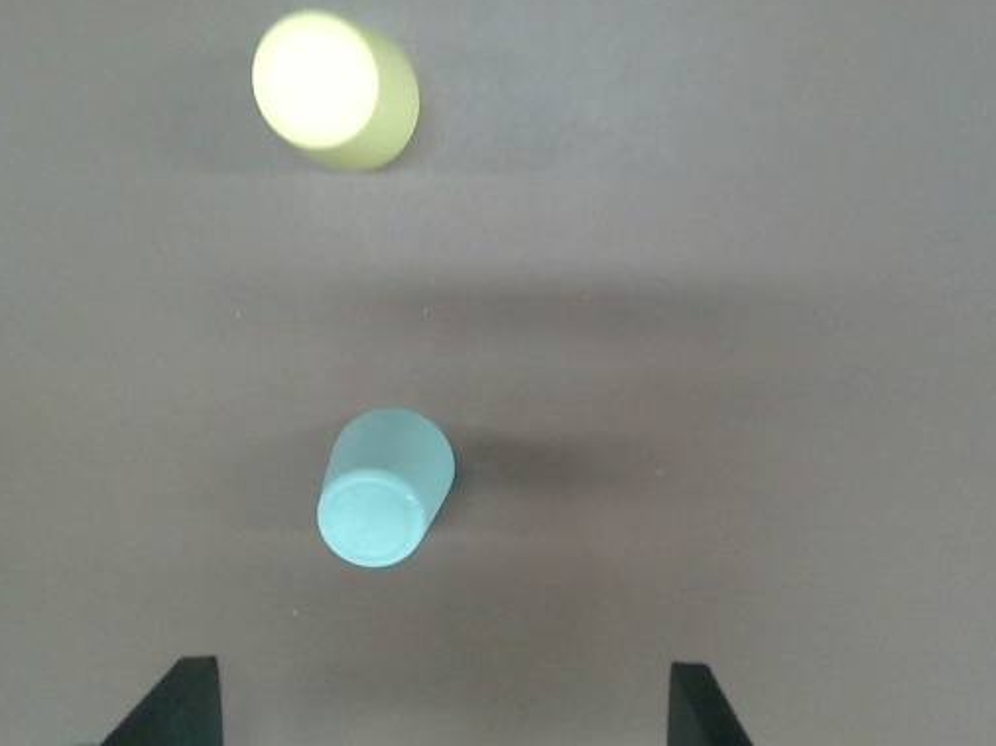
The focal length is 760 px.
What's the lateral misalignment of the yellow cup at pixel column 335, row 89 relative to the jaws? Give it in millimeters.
Approximately 61 millimeters to the left.
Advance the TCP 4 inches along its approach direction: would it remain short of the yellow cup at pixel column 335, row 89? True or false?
True
